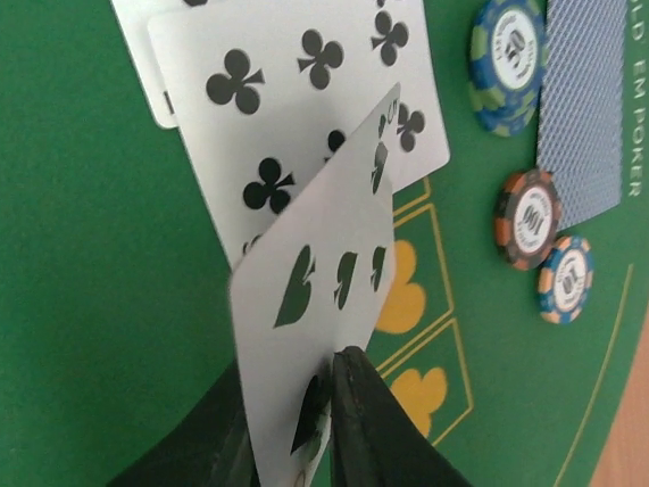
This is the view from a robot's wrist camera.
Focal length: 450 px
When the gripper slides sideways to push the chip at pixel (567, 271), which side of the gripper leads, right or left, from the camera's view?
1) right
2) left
1
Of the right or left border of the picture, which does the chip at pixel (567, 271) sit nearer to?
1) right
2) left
1
